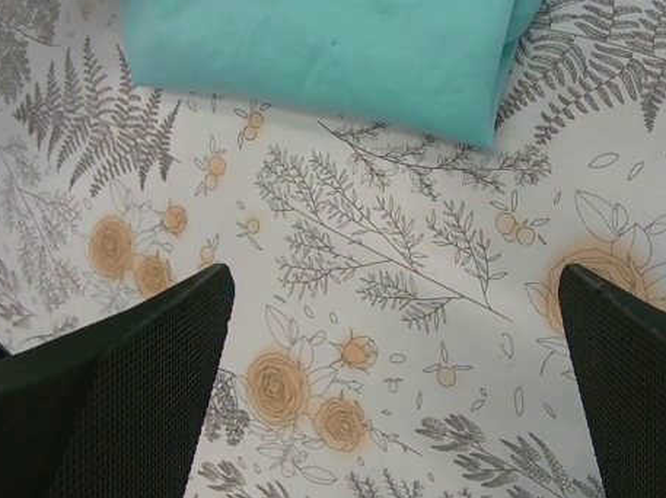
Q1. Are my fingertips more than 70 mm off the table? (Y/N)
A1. Y

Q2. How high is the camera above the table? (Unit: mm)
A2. 254

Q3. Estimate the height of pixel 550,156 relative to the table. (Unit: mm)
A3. 0

